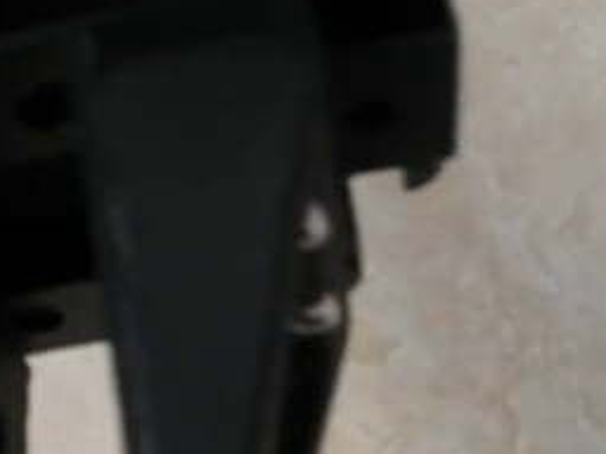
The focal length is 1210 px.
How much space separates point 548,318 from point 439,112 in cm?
26.5

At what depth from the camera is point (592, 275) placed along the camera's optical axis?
412 mm

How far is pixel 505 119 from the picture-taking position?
441mm

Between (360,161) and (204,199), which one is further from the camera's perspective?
(360,161)

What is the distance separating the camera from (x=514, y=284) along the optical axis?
0.408 meters

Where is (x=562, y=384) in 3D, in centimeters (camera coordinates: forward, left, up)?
(39.1, -8.5, -5.0)

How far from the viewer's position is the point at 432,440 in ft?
1.246

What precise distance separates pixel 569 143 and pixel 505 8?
0.063 meters

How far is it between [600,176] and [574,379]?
80 millimetres

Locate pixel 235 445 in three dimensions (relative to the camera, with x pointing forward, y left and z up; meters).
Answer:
(0.103, 0.006, -0.019)

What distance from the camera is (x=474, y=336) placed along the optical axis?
398 mm

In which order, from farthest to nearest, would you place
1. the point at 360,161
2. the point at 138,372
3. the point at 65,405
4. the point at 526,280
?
the point at 526,280 → the point at 65,405 → the point at 360,161 → the point at 138,372

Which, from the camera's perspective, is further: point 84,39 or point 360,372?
point 360,372

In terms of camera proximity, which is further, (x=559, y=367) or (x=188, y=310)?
(x=559, y=367)

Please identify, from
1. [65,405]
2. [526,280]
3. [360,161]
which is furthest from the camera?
[526,280]

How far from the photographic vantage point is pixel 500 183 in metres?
0.428

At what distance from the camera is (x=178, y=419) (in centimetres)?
10.2

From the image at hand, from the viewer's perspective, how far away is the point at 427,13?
135 mm

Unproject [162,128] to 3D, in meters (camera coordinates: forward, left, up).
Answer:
(0.106, 0.012, 0.009)

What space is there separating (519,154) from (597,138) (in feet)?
0.101

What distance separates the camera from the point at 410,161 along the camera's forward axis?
158mm

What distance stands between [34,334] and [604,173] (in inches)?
12.35

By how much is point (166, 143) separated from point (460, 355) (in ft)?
0.983
